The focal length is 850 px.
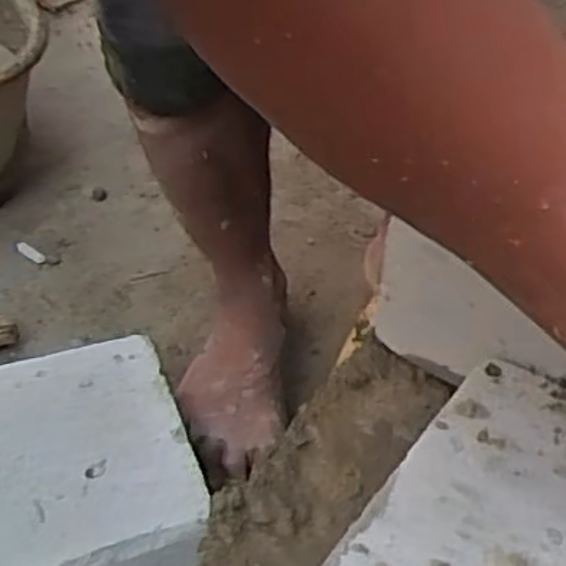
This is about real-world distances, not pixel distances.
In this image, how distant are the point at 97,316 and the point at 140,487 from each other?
0.905ft

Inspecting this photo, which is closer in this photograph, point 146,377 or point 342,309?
point 146,377

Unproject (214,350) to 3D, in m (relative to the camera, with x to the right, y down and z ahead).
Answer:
(-0.063, 0.062, 0.781)

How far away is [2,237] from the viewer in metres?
0.929

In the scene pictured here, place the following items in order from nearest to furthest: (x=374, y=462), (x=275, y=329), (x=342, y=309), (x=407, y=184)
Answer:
(x=407, y=184), (x=374, y=462), (x=275, y=329), (x=342, y=309)

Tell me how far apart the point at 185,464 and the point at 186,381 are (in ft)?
0.474

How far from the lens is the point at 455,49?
24.9 centimetres

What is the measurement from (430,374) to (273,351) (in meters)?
0.285

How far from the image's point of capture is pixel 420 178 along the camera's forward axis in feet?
0.855

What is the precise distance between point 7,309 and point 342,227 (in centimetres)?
39.1

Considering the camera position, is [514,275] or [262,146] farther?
[262,146]

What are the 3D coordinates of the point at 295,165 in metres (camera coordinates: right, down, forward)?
(0.015, -0.147, 1.063)

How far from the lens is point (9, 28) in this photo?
3.319ft

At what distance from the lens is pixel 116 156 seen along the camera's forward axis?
1062 millimetres

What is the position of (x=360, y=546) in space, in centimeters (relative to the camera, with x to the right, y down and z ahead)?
(3.2, 10.9, 35.5)

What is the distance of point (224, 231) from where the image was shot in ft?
2.276

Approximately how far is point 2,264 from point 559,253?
751 millimetres

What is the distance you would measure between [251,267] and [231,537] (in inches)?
12.83

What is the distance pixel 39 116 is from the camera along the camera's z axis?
3.641 feet

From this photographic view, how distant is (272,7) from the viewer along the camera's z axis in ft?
0.783

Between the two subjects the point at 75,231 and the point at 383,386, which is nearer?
the point at 383,386

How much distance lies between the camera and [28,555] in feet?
1.941

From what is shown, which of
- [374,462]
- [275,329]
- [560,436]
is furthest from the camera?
[275,329]
